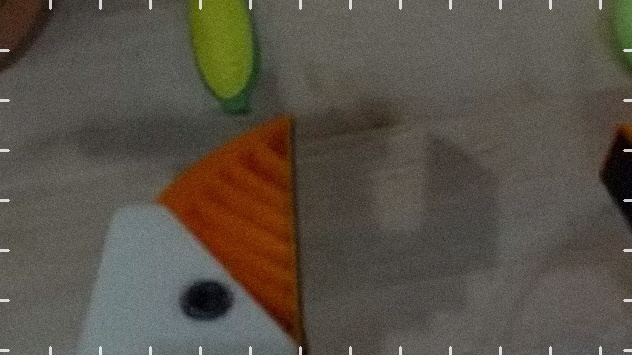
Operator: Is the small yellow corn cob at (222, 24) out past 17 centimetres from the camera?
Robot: yes
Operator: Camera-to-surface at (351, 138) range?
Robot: 40.5 centimetres
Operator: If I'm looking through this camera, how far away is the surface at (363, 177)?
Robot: 40.3 centimetres
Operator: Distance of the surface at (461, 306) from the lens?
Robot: 40.0 centimetres
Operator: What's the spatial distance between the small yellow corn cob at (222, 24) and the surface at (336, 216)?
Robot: 12.9 centimetres
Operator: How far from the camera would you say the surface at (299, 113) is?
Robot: 40.3 centimetres
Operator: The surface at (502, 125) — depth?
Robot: 42.0 centimetres
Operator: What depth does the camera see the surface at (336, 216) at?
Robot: 39.7 centimetres
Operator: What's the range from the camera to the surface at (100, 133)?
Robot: 38.5 centimetres
